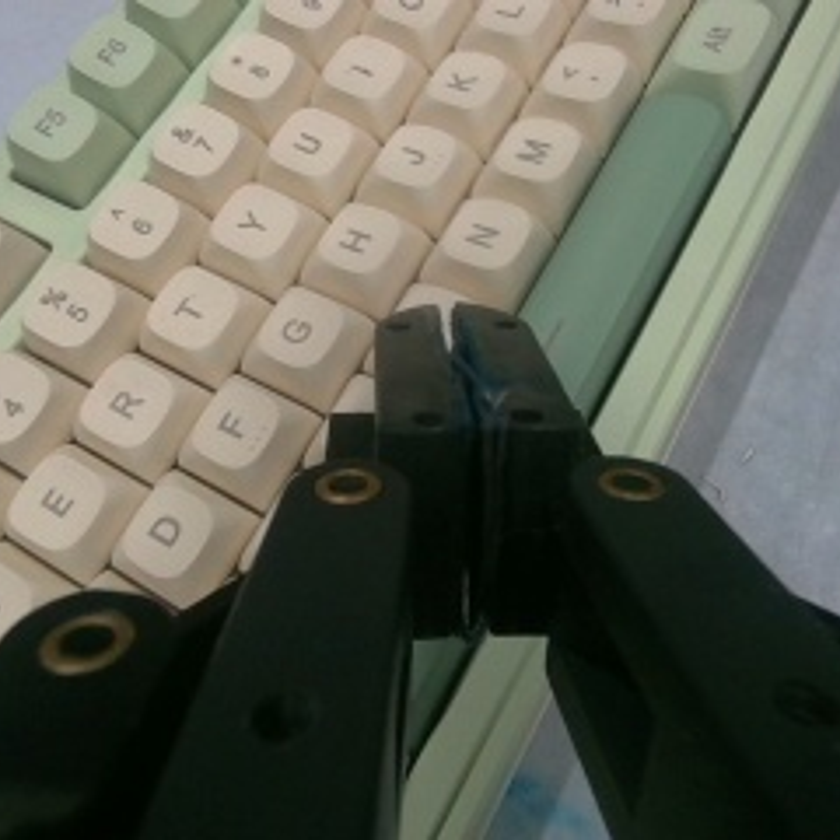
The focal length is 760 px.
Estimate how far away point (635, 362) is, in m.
0.121
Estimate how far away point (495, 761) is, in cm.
10.5
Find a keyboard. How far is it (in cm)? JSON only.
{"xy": [285, 166], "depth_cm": 13.6}
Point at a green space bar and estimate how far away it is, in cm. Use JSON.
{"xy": [610, 267], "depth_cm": 12.0}
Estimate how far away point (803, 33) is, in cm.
14.0
